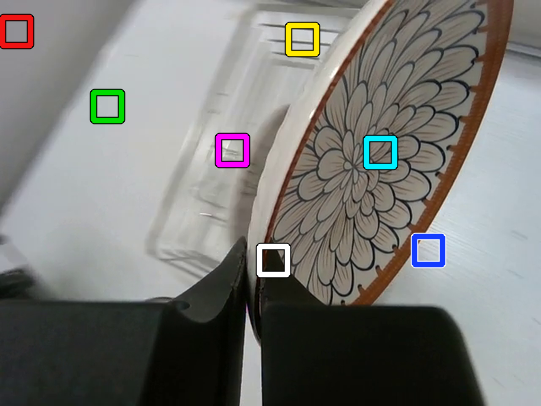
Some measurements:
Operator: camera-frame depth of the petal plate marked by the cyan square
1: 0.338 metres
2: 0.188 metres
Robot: 2
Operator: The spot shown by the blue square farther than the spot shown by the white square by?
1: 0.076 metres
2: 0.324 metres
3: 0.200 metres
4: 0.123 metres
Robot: 2
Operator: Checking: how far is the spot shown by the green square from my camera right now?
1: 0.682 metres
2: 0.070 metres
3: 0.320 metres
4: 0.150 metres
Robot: 1
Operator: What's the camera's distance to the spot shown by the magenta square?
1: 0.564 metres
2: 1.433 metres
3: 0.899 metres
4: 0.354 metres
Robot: 1
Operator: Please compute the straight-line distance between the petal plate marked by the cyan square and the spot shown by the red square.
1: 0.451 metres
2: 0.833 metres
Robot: 2
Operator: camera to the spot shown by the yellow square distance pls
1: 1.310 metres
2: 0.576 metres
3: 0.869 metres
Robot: 2
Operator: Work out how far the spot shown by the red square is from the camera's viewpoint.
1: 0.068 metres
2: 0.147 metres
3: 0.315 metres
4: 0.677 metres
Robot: 4
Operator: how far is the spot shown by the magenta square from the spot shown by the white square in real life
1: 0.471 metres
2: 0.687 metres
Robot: 1
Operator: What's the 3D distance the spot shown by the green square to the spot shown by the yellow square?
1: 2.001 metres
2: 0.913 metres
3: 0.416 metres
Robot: 3
